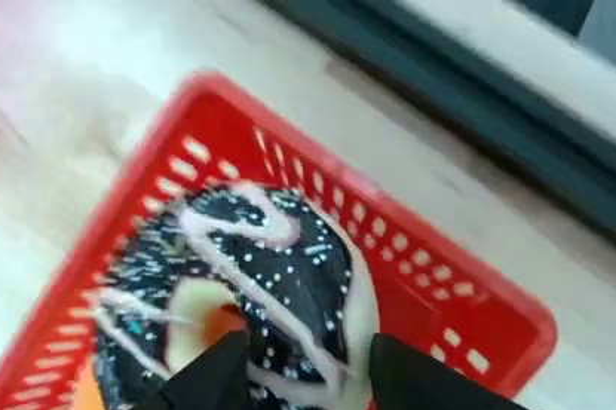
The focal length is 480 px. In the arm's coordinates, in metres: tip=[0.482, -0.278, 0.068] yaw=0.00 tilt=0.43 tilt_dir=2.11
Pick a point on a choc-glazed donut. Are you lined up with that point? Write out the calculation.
Choc-glazed donut: pixel (239, 247)
Spot straight below the gripper: (311, 352)
Error right in the picture ≈ -0.017 m
Error up in the picture ≈ 0.024 m
Picture right, in the arm's axes = (cos(yaw), sin(yaw)) = (cos(0.00), sin(0.00)) = (1.000, 0.000)
Picture up, in the arm's axes = (-sin(yaw), cos(yaw)) = (0.000, 1.000)
Move = error right * picture right + error up * picture up = -0.017 * (1.000, 0.000) + 0.024 * (0.000, 1.000) = (-0.017, 0.024) m
Goal = tip + move = (0.482, -0.278) + (-0.017, 0.024) = (0.465, -0.254) m
Length of the move = sqrt((-0.017)^2 + 0.024^2) = 0.029 m
Lined up (within 0.02 m)? 0.029 >= 0.02, so no
